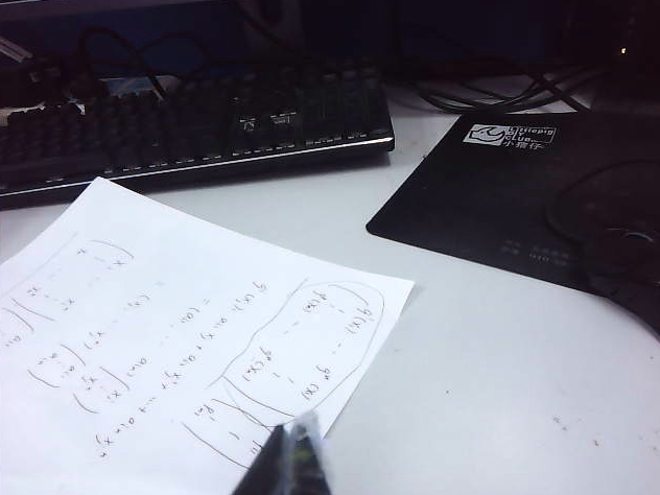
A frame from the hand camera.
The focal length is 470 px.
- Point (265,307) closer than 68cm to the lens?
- Yes.
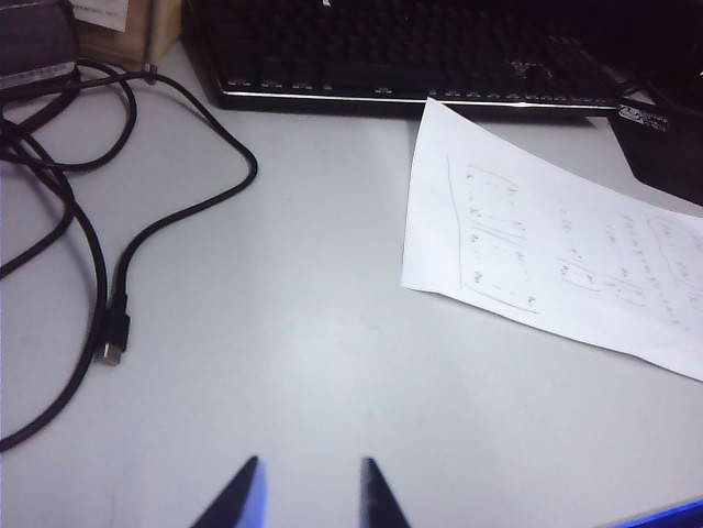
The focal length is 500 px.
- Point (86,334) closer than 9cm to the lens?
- No.
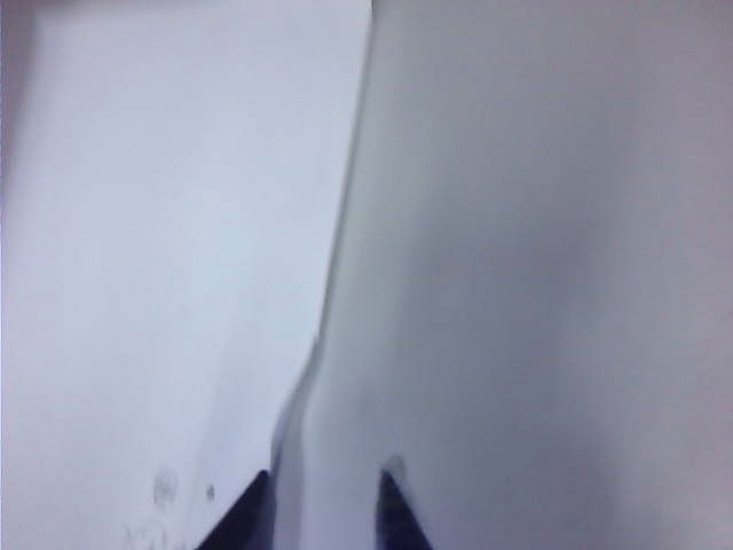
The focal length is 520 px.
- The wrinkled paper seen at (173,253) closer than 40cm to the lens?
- Yes.
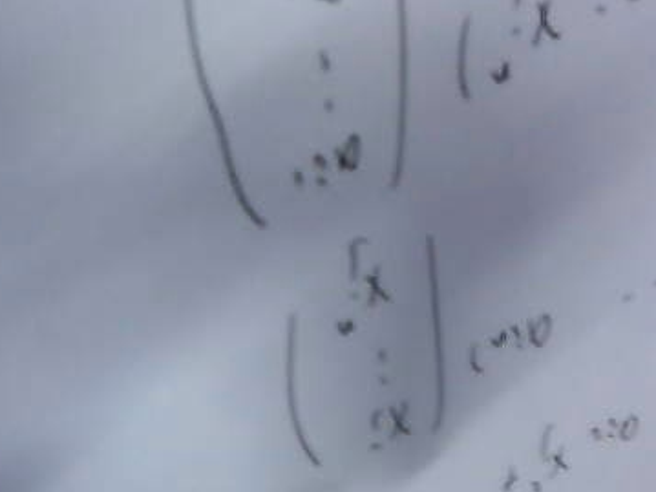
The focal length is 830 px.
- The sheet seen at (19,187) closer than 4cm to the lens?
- No.
